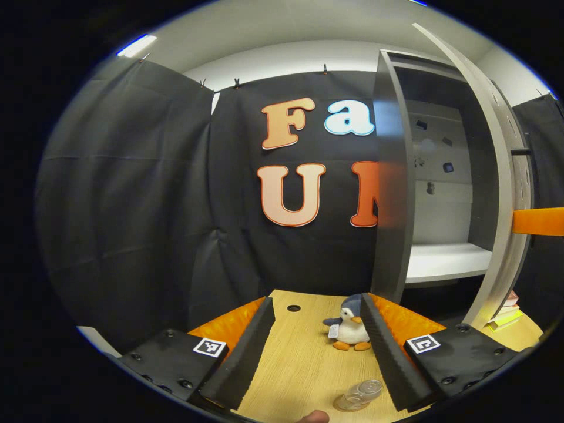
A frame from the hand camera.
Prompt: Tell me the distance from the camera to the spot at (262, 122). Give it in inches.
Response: The spot at (262, 122) sits about 36 in away.

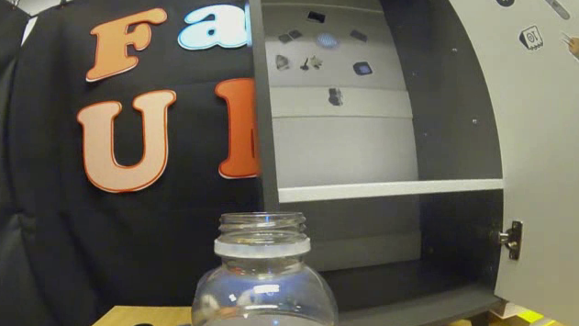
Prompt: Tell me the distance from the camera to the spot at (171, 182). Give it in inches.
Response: The spot at (171, 182) sits about 30 in away.

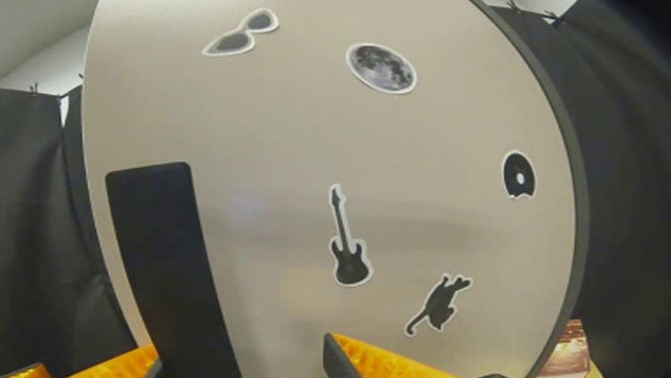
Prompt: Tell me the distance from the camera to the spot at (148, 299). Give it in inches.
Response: The spot at (148, 299) sits about 4 in away.

